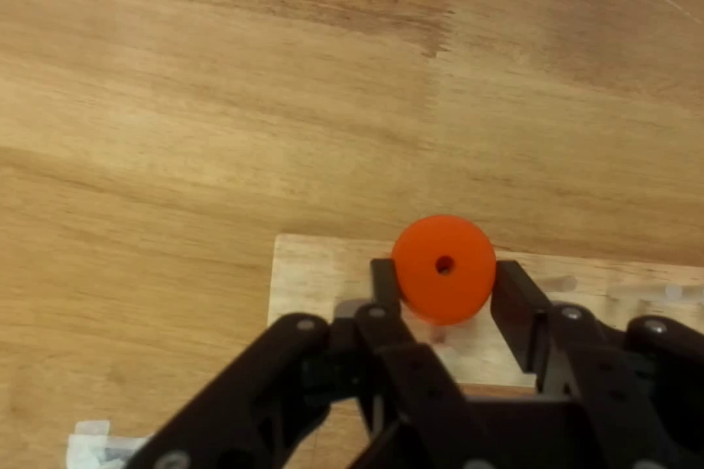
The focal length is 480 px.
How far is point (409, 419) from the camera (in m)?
0.08
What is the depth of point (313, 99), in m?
0.21
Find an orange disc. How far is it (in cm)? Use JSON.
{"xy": [444, 243], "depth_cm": 16.2}
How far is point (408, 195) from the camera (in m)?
0.21
